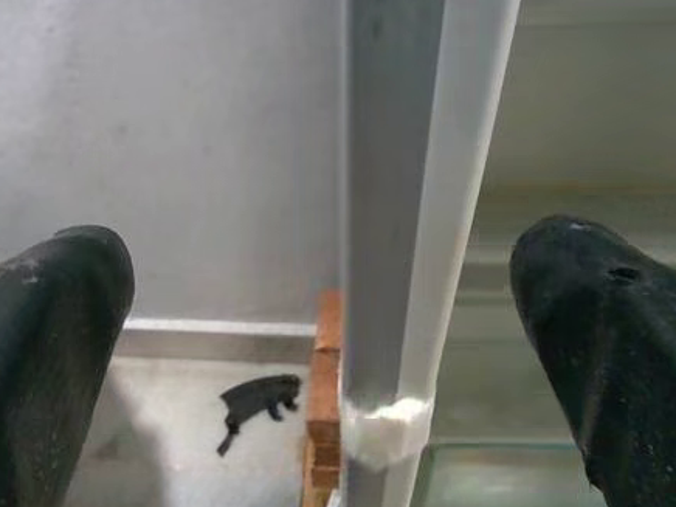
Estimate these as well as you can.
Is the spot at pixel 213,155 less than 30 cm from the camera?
No
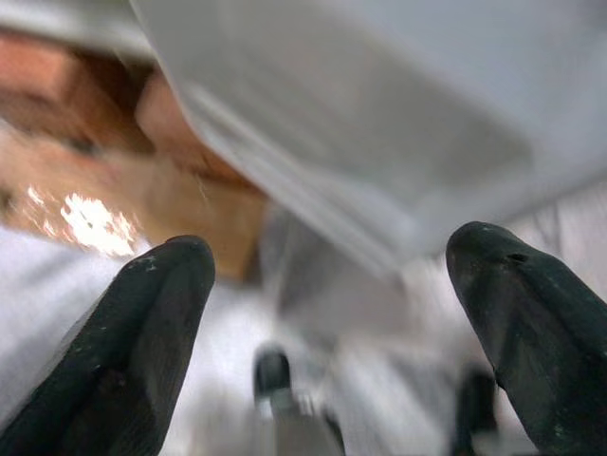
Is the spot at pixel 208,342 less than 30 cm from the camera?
No
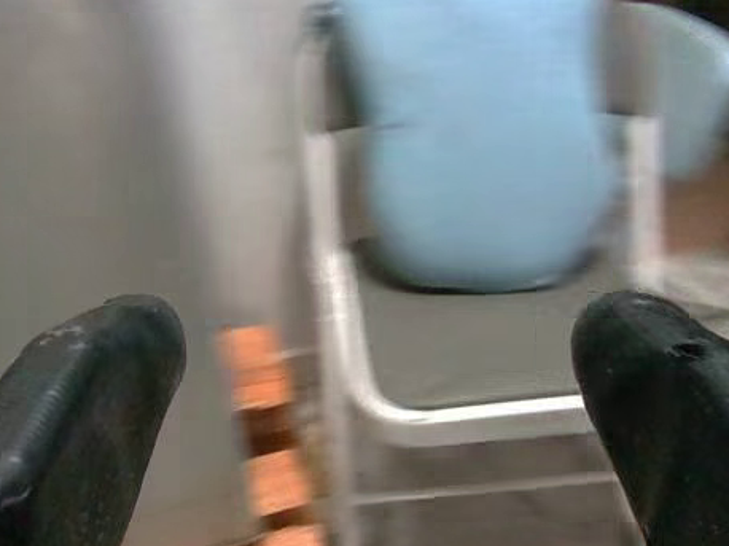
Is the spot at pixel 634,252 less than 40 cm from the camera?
No
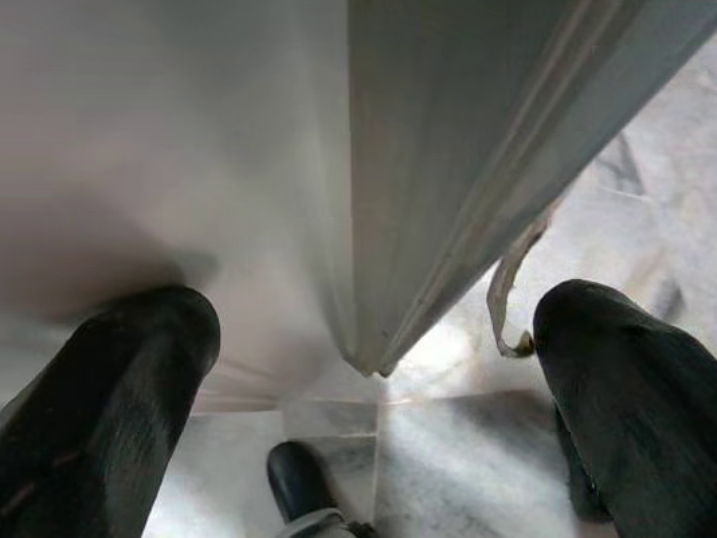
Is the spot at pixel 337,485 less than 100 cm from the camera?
Yes
